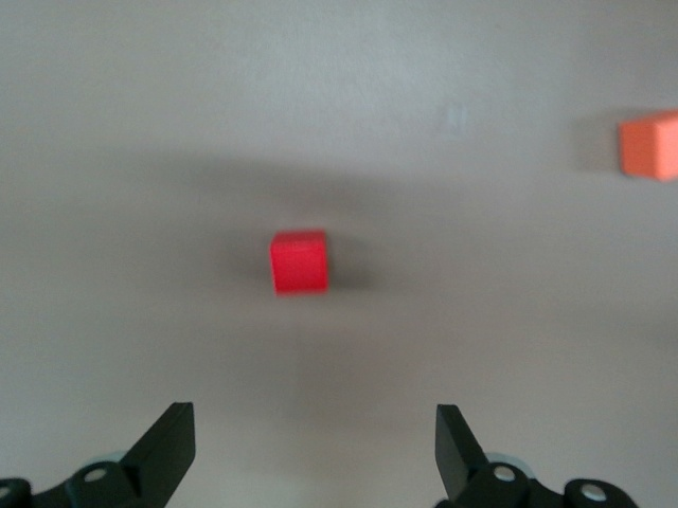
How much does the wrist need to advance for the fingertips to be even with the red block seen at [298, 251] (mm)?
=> The along-axis distance from the fingertips to the red block seen at [298, 251] works out to 216 millimeters.
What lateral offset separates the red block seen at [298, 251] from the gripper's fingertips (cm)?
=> I need to move sideways to line up with the red block seen at [298, 251], and the move is 3.0 centimeters left.
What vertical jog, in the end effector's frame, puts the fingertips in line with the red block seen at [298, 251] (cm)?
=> The TCP, moving up or down in the gripper's own frame to center on the red block seen at [298, 251], needs to go 5.0 centimeters up.
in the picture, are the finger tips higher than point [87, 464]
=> Yes.
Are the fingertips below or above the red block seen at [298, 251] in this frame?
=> In the frame, the fingertips are below the red block seen at [298, 251].
